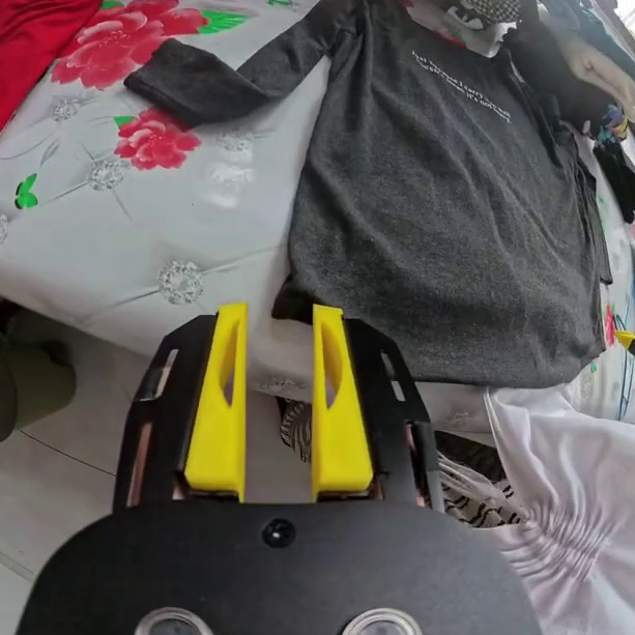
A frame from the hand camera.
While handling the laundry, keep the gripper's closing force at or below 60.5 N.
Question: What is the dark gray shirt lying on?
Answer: It is lying on a surface with a shiny white cover printed with flowers.

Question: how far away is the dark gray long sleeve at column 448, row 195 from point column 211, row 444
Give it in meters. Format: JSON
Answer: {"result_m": 0.316}

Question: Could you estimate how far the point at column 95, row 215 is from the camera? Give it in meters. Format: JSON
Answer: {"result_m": 0.179}

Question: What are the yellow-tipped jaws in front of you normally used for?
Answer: They are normally used for gripping and holding objects.

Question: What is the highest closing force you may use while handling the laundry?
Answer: The highest closing force I may use is 60.5 N.

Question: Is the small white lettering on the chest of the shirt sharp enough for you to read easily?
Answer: No, the lettering is small and blurry, so it is hard to read reliably.

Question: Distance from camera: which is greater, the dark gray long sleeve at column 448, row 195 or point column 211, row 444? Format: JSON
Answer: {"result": "dark gray long sleeve at column 448, row 195"}

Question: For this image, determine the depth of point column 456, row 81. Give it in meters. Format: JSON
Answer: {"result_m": 0.326}

